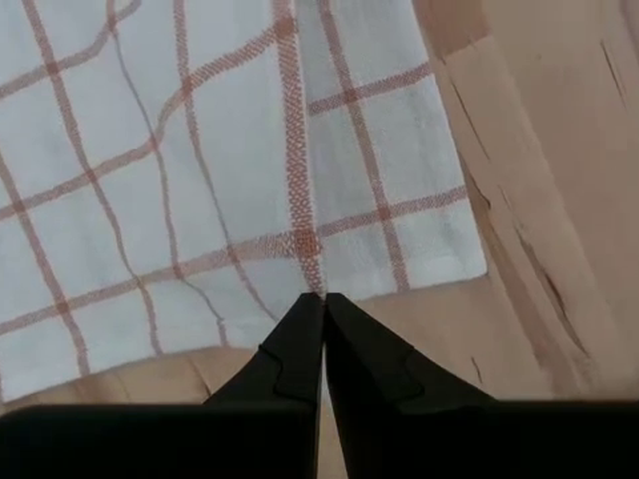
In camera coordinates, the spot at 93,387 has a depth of 0.250 m.
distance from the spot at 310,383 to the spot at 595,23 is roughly 0.251 m
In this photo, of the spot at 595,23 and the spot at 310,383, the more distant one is the spot at 595,23.
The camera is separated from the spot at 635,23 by 0.226 m.
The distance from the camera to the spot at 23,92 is 0.227 m.
